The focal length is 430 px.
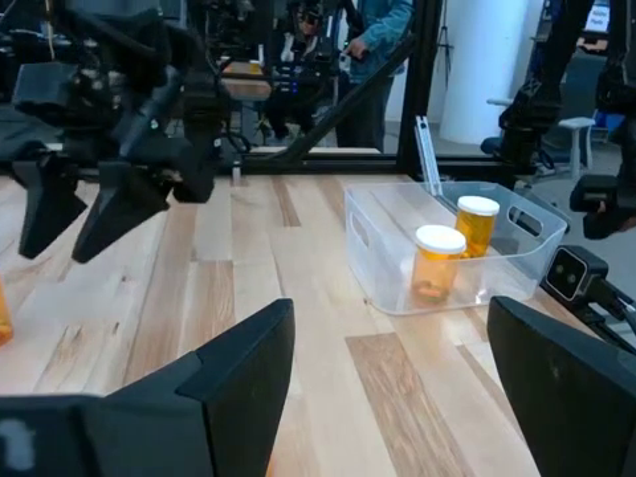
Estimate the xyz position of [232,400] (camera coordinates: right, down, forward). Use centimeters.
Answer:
(-1.3, 2.6, 6.9)

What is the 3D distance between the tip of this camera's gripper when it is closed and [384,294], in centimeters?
29.4

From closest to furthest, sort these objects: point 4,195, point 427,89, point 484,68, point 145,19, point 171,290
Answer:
point 145,19, point 171,290, point 4,195, point 427,89, point 484,68

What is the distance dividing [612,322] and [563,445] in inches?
15.18

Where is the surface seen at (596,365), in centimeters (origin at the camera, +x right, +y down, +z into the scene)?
(4.4, 2.0, 6.4)

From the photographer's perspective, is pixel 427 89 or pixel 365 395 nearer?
pixel 365 395

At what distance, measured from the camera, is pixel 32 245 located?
352mm

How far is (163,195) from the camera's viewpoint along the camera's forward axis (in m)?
0.370

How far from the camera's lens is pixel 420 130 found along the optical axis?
74.6cm

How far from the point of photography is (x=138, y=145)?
1.173 feet

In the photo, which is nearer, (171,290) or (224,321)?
(224,321)

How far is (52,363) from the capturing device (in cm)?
32.8

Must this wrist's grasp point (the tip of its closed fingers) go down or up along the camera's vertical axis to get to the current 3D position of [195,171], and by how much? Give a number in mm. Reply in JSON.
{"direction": "up", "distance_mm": 73}

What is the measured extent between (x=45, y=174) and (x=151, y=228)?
0.578 feet

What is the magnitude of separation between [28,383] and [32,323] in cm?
7.3

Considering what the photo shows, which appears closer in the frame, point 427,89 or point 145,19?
point 145,19

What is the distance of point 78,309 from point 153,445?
1.275 ft

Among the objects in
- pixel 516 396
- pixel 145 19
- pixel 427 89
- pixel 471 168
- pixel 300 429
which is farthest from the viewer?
pixel 471 168

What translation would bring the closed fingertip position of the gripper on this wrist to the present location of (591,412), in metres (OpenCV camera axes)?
(0.022, 0.007, -0.046)

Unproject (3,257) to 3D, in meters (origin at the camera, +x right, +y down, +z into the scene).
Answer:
(-0.317, 0.020, 0.462)

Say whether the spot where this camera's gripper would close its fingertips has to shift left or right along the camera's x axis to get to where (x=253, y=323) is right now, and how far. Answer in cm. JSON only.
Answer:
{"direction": "left", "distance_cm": 3.3}

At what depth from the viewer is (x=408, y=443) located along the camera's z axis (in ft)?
0.892

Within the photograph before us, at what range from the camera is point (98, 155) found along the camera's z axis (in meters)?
0.367

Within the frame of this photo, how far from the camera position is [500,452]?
0.871ft

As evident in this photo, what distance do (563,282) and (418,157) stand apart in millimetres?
427

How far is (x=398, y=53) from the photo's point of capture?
713mm

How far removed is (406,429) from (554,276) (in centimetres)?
25.3
